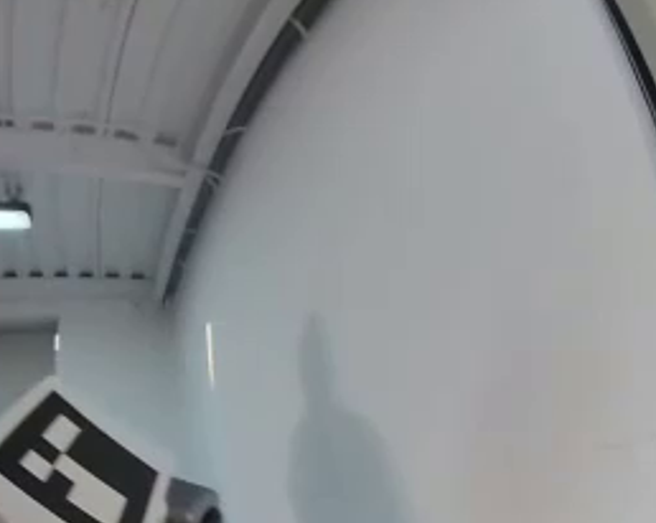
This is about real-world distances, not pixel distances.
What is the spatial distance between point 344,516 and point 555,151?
1029mm

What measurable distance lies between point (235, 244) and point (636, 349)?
6.466 feet

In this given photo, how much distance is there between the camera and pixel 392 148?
0.979 metres

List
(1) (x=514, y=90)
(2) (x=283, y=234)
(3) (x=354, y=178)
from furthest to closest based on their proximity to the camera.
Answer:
1. (2) (x=283, y=234)
2. (3) (x=354, y=178)
3. (1) (x=514, y=90)

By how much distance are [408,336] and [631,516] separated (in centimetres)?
55.5

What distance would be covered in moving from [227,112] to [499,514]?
2.271 m

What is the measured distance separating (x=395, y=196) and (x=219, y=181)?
204.0 cm

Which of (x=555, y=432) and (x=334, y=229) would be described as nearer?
(x=555, y=432)

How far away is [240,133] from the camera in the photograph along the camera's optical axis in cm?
246.2

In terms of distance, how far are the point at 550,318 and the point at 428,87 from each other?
2.096 ft

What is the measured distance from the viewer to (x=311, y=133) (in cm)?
146.2

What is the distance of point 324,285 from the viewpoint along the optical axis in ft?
3.856

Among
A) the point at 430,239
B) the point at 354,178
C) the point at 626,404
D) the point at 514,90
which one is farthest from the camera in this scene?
the point at 354,178

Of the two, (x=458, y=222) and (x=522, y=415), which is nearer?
(x=522, y=415)

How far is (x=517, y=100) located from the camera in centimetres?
65.4

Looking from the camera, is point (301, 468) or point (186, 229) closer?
point (301, 468)

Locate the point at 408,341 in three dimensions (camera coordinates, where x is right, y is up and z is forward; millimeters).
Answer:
(158, -161, 790)

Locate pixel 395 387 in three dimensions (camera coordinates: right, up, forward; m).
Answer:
(0.133, -0.265, 0.806)

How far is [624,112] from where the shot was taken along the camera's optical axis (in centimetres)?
45.7

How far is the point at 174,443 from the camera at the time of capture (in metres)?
3.619

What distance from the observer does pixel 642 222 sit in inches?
15.69

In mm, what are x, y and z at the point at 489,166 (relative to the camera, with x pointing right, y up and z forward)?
(271, 184, 676)

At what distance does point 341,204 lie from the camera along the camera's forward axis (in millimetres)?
1157
